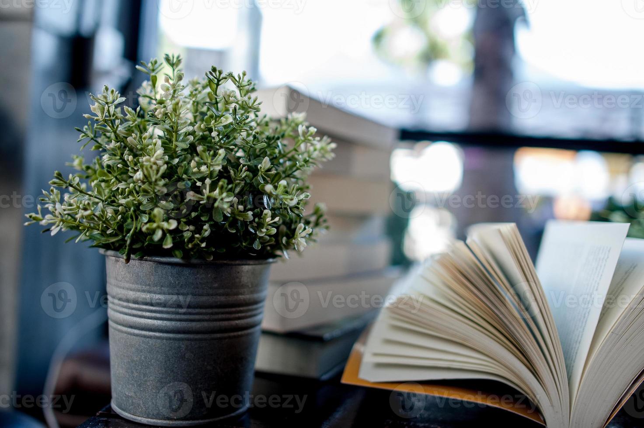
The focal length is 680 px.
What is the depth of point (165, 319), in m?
0.45
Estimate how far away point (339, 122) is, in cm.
67.7
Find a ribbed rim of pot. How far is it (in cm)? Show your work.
Position in the image: (190, 261)
Edges: (99, 251), (273, 261)
Span in pixels = √((273 - 99)² + (261 - 251)²) = 174 px
Physical span ≈ 11.7 cm
Distance from the camera = focal length · physical span / span in pixels = 680 · 11.7 / 174 = 45.7 cm
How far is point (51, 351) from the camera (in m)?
0.95
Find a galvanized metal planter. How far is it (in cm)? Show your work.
Position in the image: (183, 336)
Edges: (162, 424), (202, 260)
Span in pixels = √((202 - 162)² + (424 - 260)²) = 169 px
Physical span ≈ 11.3 cm
Distance from the camera = focal length · physical span / span in pixels = 680 · 11.3 / 169 = 45.5 cm
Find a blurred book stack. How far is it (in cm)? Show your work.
Position in the image: (341, 253)
Edges: (313, 374), (351, 115)
Span in pixels = √((351 - 313)² + (374 - 115)²) = 262 px
Physical span ≈ 26.4 cm
Distance from the camera = focal length · physical span / span in pixels = 680 · 26.4 / 262 = 68.5 cm
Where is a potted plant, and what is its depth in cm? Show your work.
Position in the image: (186, 232)
Edges: (175, 422), (178, 57)
Span in pixels = √((178 - 175)² + (422 - 57)²) = 365 px
Physical span ≈ 24.5 cm
Distance from the camera = focal length · physical span / span in pixels = 680 · 24.5 / 365 = 45.6 cm
